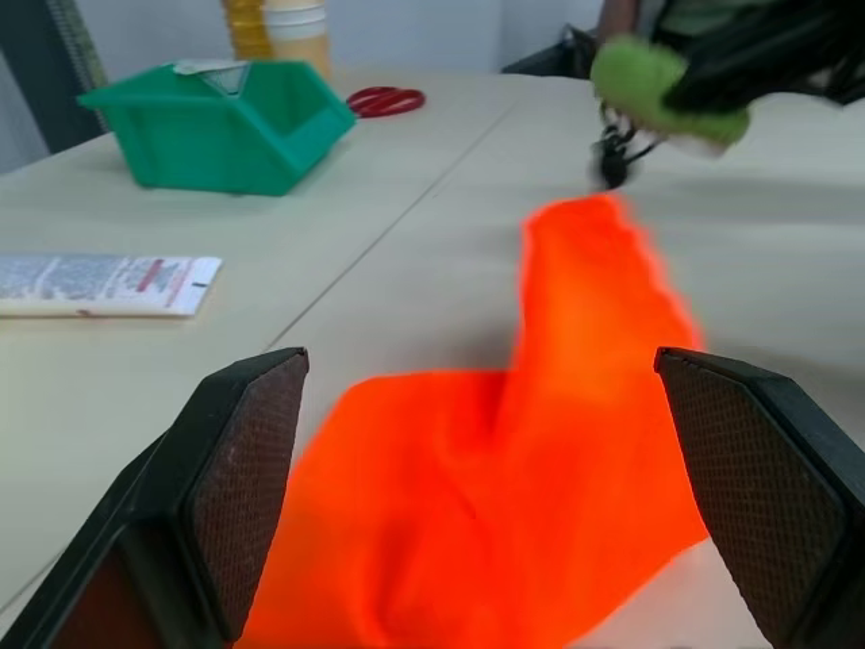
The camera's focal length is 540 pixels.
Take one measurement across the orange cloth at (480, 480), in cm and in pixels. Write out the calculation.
Physical size ~ 11.6 cm
Edge pixels: (384, 378), (608, 615)
Size in the image = sqrt((608 - 384)**2 + (615 - 378)**2) = 326 px
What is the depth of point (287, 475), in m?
0.09
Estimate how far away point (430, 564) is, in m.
0.15
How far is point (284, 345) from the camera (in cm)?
28.3
